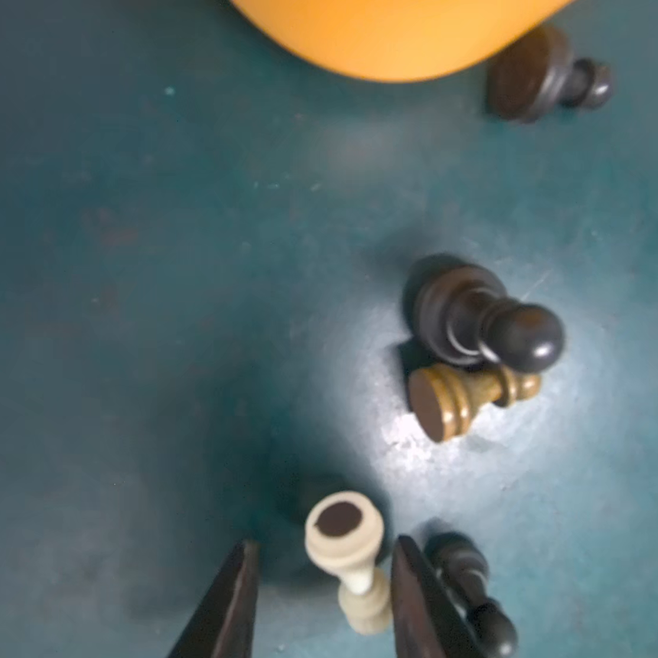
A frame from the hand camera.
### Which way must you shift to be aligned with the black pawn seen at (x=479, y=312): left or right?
Hmm, right.

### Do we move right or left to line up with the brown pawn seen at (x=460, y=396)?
Right for the brown pawn seen at (x=460, y=396).

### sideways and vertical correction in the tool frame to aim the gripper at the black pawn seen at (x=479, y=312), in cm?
It's 2.9 cm right and 6.0 cm up.

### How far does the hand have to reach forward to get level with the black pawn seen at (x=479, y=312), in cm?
0.5 cm along the approach axis.

